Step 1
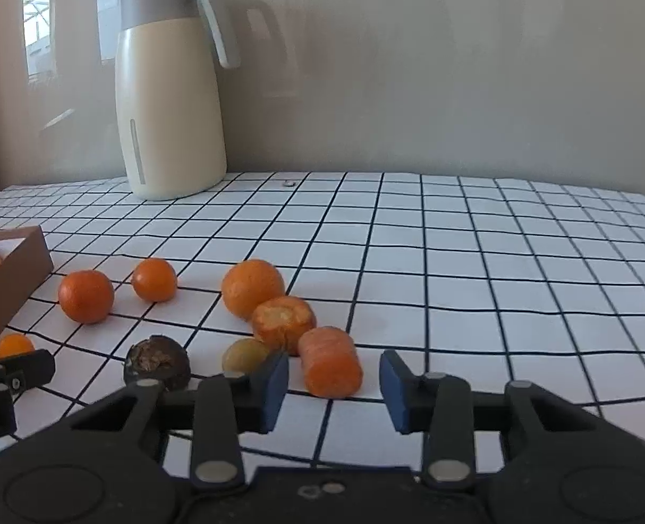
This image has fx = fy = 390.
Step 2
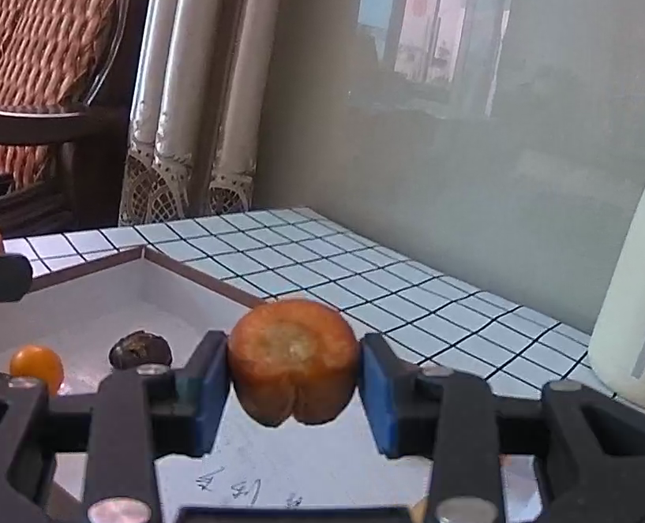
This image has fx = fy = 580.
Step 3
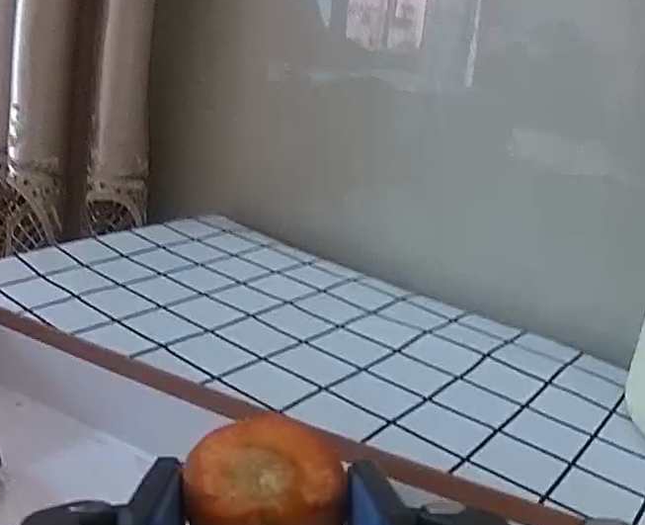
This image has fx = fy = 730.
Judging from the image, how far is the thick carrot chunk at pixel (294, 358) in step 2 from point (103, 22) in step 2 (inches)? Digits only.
35.8

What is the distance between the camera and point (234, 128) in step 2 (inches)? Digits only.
31.1

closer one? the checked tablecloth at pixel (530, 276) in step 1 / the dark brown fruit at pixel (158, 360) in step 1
dark brown fruit

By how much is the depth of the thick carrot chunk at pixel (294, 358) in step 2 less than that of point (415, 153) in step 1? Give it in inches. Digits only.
14.0

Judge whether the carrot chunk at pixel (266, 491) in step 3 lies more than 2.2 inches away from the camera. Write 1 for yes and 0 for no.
1

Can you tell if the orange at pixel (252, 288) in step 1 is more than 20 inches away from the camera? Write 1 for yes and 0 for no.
0

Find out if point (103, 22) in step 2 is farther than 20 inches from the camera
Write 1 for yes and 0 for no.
1

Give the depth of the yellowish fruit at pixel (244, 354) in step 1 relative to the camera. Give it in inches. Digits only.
7.5

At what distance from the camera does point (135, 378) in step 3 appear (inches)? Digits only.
12.8

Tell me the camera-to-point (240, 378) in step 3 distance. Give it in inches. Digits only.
16.6

